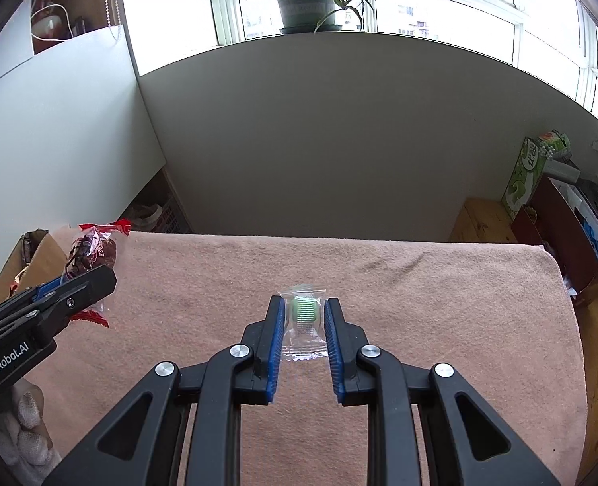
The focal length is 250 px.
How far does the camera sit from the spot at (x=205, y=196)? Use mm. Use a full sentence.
The spot at (x=205, y=196) lies at roughly 798 mm from the camera.
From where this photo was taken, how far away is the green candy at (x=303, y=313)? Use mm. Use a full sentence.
The z-distance from the camera to the green candy at (x=303, y=313) is 119 mm.
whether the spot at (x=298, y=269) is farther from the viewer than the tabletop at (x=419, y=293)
yep
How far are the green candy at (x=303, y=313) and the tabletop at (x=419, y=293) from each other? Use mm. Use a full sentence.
The tabletop at (x=419, y=293) lies at a distance from the green candy at (x=303, y=313) of about 112 mm.
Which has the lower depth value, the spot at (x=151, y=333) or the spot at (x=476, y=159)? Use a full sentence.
Between the spot at (x=476, y=159) and the spot at (x=151, y=333), the nearer to the camera turns out to be the spot at (x=151, y=333).
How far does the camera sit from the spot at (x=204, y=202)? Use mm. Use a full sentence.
The photo places the spot at (x=204, y=202) at a depth of 823 mm.
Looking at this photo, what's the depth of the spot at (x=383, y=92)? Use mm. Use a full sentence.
The range from the camera to the spot at (x=383, y=92) is 467 mm.
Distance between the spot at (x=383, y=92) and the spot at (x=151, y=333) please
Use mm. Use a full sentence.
Measured point to point, the spot at (x=383, y=92) and the spot at (x=151, y=333) are 612 mm apart.
